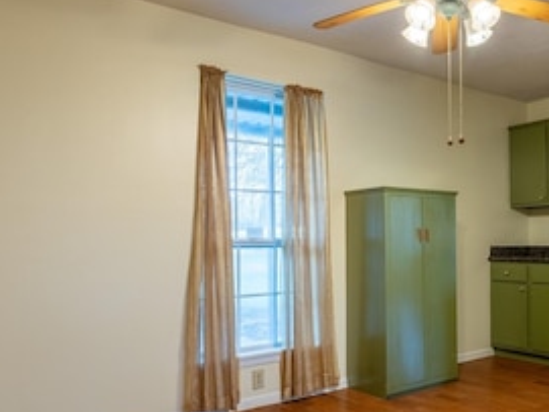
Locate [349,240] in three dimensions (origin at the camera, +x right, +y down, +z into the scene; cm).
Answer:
(60, 27, 428)

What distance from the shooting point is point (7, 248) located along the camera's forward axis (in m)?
3.39

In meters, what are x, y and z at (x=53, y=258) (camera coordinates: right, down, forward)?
(-1.16, 0.31, 3.48)

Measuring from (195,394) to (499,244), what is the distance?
318 cm

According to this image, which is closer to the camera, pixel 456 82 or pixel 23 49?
pixel 23 49

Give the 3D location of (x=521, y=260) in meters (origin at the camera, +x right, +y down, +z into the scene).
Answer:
(2.25, 0.49, 4.66)

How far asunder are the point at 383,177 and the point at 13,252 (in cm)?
256

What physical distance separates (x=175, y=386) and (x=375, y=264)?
154cm

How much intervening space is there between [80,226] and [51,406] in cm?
101

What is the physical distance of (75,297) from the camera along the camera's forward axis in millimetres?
3515

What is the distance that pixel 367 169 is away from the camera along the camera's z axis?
4444 millimetres

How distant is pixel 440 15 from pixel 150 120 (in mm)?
1945

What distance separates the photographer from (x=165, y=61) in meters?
3.82

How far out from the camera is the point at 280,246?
13.3 feet

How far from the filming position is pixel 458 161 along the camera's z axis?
4.96 meters

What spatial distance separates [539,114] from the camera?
209 inches

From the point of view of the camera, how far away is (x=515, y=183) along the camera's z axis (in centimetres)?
517

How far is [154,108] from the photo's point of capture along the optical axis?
3773mm

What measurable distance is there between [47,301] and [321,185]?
1834 millimetres

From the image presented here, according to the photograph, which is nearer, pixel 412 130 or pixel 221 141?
pixel 221 141

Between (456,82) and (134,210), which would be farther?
(456,82)
